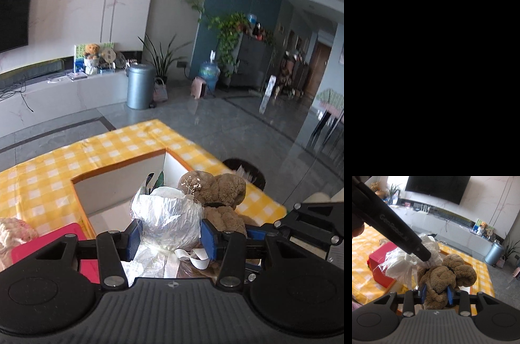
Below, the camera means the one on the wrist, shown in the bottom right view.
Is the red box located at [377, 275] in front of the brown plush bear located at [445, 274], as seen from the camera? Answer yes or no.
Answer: no
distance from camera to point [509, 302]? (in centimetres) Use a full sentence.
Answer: The distance from the camera to point [509, 302] comes out to 96.2 cm.
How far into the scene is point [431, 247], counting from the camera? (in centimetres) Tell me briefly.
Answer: Point [431, 247] sits 16.9 cm from the camera.
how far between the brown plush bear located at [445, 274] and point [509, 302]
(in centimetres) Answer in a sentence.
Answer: The segment joining the brown plush bear located at [445, 274] and point [509, 302] has a length of 141.6 cm.
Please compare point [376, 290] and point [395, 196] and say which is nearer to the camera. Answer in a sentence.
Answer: In the comparison between point [376, 290] and point [395, 196], the closer to the camera is point [376, 290].
